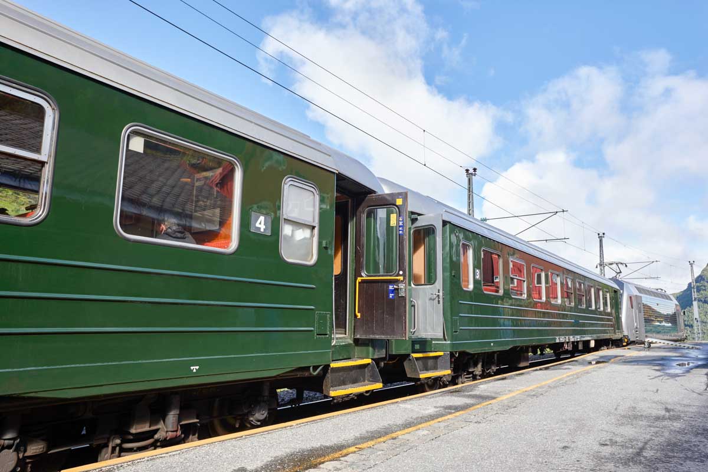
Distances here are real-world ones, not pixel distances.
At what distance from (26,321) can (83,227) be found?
0.70m

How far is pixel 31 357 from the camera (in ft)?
10.8

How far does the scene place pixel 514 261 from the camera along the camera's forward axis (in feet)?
38.5

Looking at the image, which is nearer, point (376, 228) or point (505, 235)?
point (376, 228)

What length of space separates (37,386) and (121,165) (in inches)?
62.8

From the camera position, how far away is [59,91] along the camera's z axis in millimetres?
3562

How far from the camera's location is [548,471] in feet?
12.8

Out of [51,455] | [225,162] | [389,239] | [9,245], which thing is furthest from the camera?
[389,239]

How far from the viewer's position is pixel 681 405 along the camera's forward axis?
6.71 metres

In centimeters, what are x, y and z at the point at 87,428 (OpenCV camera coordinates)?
(-212, 153, 423)

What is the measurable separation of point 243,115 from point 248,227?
1.09 meters

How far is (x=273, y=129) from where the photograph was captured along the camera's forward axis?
544 centimetres

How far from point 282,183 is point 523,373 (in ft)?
22.8

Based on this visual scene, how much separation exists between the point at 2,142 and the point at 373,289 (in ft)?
15.6

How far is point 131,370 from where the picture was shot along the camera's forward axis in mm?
3844

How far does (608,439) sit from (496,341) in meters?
5.61

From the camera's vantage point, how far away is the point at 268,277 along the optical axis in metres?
5.12

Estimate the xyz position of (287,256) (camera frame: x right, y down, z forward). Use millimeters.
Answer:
(-678, 208, 5441)

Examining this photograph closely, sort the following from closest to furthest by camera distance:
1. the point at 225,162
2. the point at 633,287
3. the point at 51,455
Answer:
the point at 51,455 < the point at 225,162 < the point at 633,287

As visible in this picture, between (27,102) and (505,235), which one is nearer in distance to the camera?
(27,102)

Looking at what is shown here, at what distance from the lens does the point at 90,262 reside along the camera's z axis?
362cm

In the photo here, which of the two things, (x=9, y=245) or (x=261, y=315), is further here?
(x=261, y=315)

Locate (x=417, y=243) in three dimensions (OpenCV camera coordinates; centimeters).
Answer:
(109, 13, 914)
